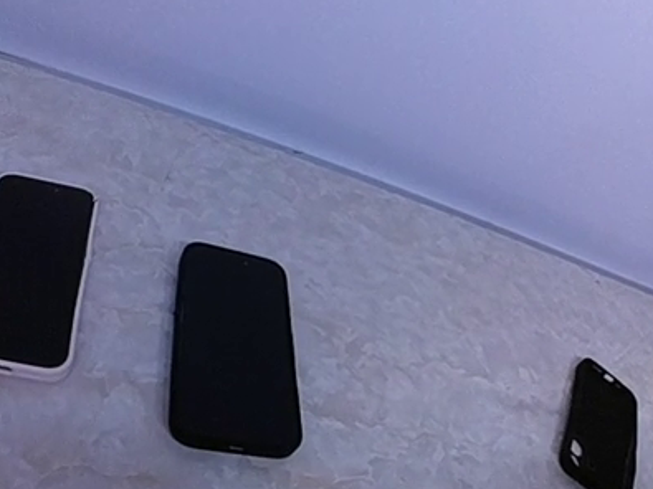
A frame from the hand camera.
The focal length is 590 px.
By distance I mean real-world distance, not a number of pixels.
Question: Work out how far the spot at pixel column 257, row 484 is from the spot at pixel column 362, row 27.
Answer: 40.1 centimetres

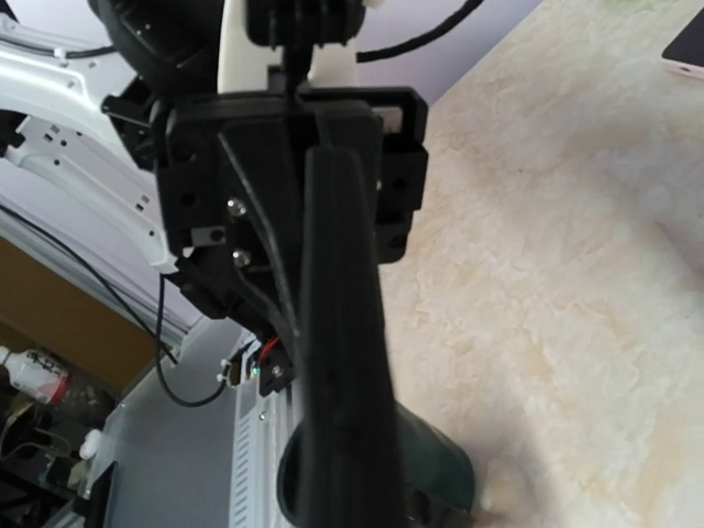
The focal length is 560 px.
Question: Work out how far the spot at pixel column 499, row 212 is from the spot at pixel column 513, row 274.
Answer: 7.6 centimetres

